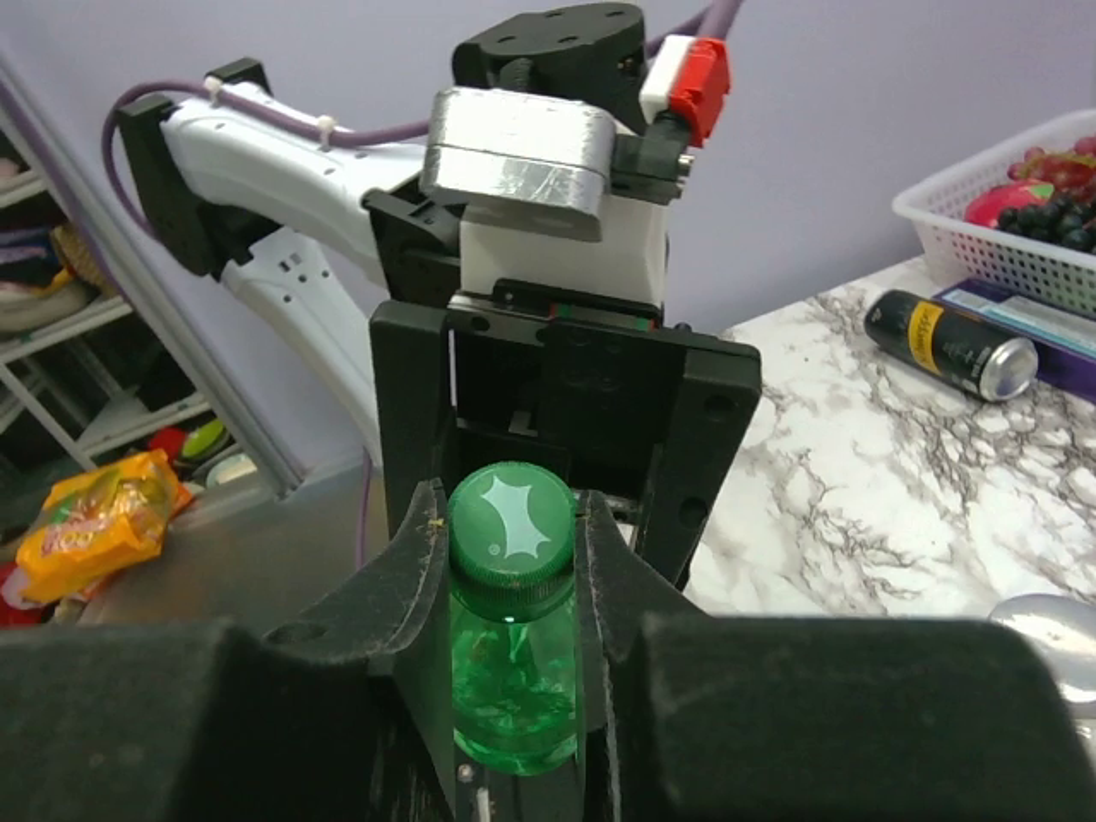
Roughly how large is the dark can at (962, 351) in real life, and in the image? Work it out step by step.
Actual span ≈ 14.9 cm
Endpoints: (869, 313), (1032, 380)
Span in pixels = sqrt((1032 - 869)^2 + (380 - 313)^2) = 176 px
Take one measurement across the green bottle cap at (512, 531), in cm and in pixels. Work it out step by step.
Actual span ≈ 3.1 cm
Endpoints: (512, 463), (512, 619)
Span in pixels = 619 - 463 = 156 px
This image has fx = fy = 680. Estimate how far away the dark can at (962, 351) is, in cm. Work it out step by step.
Distance from the camera = focal length * actual span / span in pixels = 680 * 14.9 / 176 = 57.6 cm
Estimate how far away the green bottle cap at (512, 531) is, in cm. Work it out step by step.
Distance from the camera = focal length * actual span / span in pixels = 680 * 3.1 / 156 = 13.5 cm
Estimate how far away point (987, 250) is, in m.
0.600
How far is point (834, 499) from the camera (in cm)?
54.2
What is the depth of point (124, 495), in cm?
78.0
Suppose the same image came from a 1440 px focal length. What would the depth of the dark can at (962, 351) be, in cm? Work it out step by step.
Distance from the camera = focal length * actual span / span in pixels = 1440 * 14.9 / 176 = 121.9 cm
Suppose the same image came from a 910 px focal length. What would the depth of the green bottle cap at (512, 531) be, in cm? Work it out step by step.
Distance from the camera = focal length * actual span / span in pixels = 910 * 3.1 / 156 = 18.1 cm
